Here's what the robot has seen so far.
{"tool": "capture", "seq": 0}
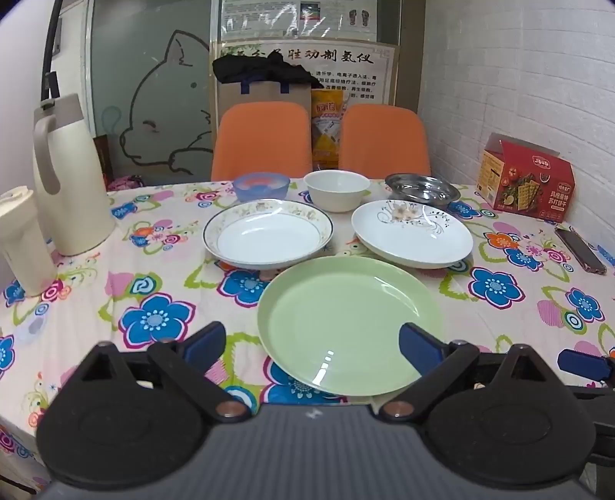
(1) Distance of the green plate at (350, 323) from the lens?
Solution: 28.2 centimeters
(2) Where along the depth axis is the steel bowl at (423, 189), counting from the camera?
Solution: 53.5 centimeters
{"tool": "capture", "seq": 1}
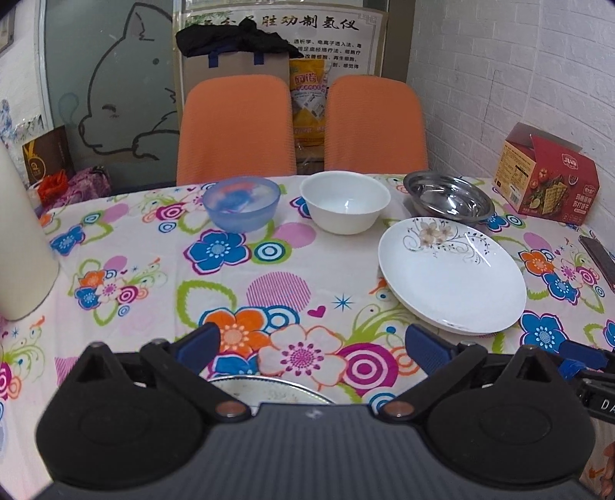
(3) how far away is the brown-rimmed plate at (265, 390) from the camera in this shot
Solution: 17.7 centimeters
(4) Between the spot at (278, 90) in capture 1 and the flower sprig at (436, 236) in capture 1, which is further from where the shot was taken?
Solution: The spot at (278, 90) in capture 1
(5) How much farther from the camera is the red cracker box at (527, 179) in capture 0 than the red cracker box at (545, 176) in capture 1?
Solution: 9.9 centimeters
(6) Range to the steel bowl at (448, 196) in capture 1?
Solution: 42.1 centimeters
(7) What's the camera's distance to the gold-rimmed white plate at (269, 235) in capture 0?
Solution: 41.3 centimeters
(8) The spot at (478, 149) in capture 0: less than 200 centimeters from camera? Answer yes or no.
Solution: Yes
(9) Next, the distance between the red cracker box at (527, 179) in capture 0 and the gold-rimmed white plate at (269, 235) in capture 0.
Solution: 55.8 centimeters
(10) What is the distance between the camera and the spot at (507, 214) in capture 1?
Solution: 45.1 centimeters
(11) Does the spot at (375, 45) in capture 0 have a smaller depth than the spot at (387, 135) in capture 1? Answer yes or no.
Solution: No
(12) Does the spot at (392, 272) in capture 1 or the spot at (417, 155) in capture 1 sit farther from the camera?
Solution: The spot at (417, 155) in capture 1
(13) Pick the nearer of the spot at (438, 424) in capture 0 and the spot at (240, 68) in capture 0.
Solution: The spot at (438, 424) in capture 0
